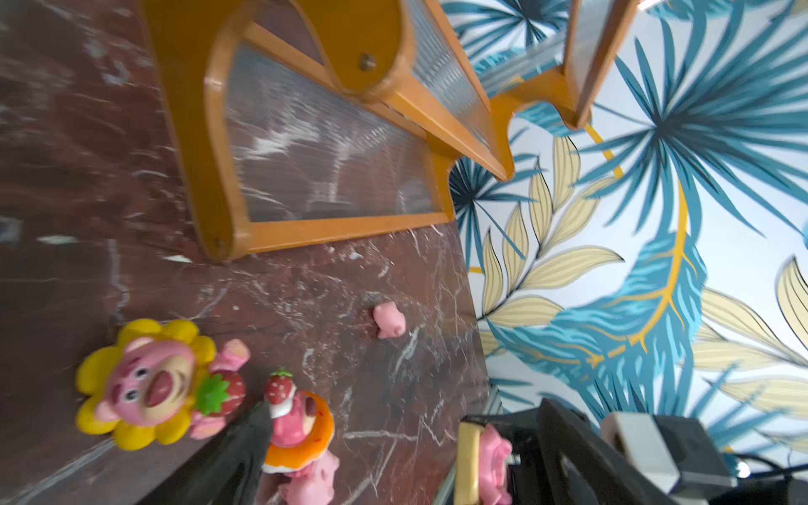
How far am I from the pink toy at (391,321), measured at the fingertips? In centimeters, please.
Answer: approx 24.4 centimeters
Is the sunflower bear right of the gripper or left of it?
Answer: left
